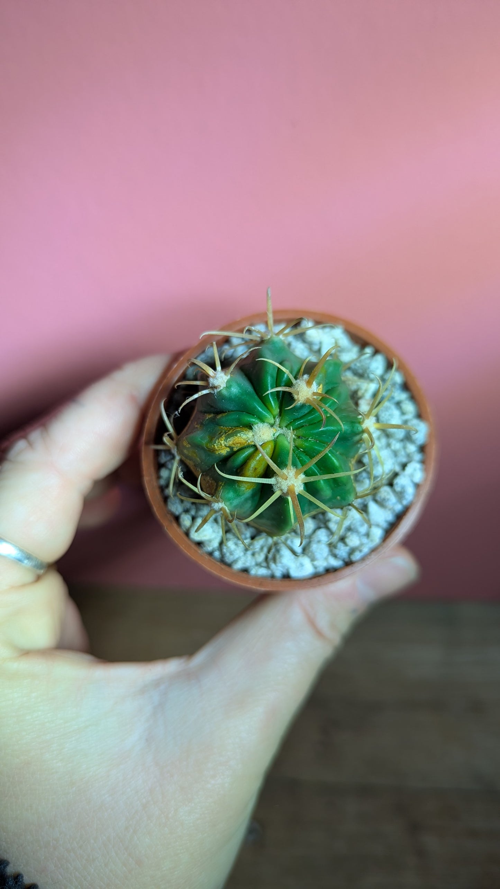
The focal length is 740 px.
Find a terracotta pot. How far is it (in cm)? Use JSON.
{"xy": [157, 432], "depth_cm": 16.0}
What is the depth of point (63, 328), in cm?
16.7
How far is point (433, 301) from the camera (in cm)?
17.0
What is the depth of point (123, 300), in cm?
16.4
